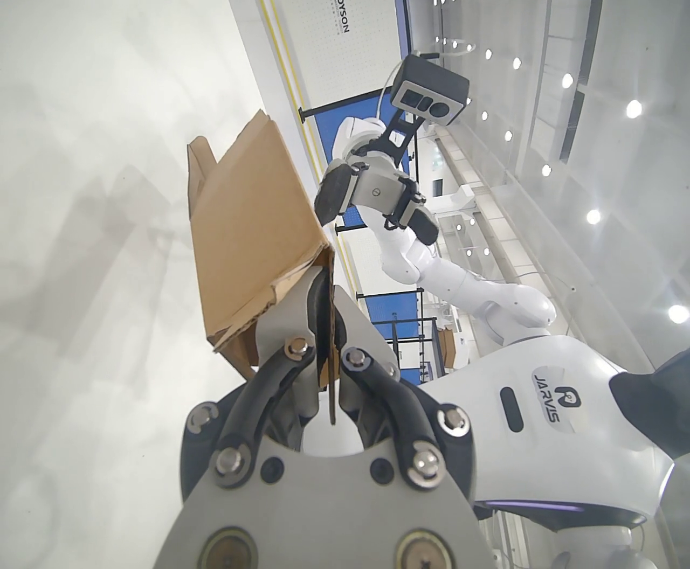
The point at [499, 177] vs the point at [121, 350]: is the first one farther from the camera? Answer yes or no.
Yes.
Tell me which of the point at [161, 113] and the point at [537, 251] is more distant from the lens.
The point at [537, 251].
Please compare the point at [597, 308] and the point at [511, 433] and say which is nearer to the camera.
The point at [511, 433].
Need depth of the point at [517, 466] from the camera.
Approximately 356 mm.
